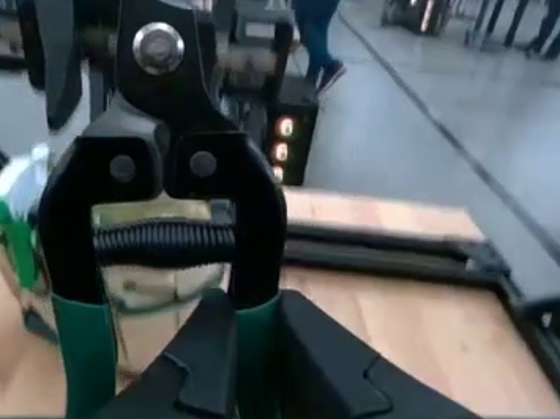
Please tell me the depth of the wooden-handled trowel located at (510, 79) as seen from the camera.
Not found
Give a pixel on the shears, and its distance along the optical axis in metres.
(257, 359), 0.10 meters
